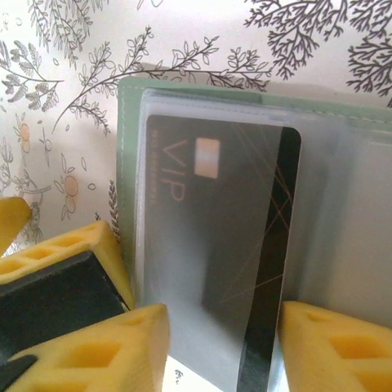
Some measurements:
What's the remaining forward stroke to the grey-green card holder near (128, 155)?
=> It's 0.056m.
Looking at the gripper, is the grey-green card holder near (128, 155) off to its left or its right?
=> Should be left.
